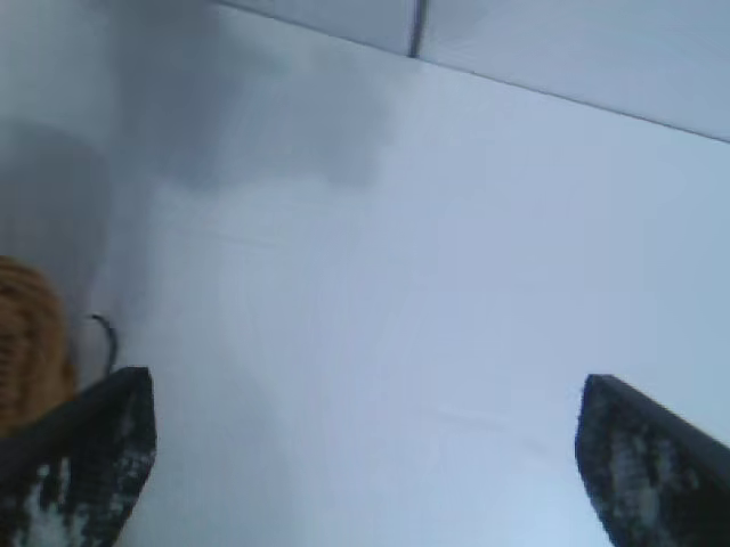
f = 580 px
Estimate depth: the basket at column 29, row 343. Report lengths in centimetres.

22.1 centimetres.

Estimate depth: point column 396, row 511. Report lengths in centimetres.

28.8 centimetres.

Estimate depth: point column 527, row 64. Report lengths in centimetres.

29.7 centimetres.

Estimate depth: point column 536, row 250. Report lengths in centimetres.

29.7 centimetres.

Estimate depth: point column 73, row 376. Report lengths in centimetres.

29.1 centimetres.

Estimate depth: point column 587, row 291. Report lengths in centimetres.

29.6 centimetres.

